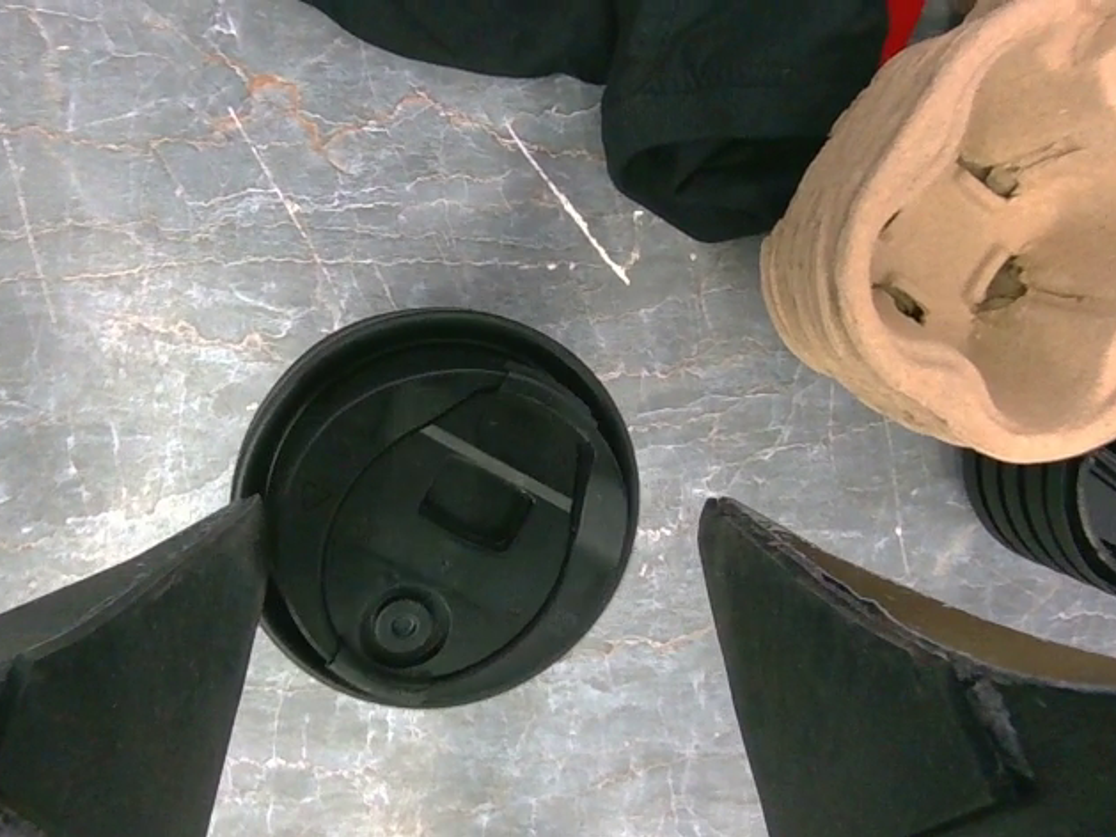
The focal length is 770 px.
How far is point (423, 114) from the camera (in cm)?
25.2
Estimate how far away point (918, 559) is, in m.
0.308
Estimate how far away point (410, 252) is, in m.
0.262
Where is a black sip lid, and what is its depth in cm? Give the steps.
Location: (440, 456)
Edges: (398, 313), (484, 698)
Span in the image = √((484 − 398)² + (698 − 313)²) = 394 px
Real span ≈ 8.6 cm
Distance = focal length × real span ÷ span in the image = 770 × 8.6 ÷ 394 = 16.8 cm
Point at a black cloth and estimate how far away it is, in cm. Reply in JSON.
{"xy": [731, 75], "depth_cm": 21.7}
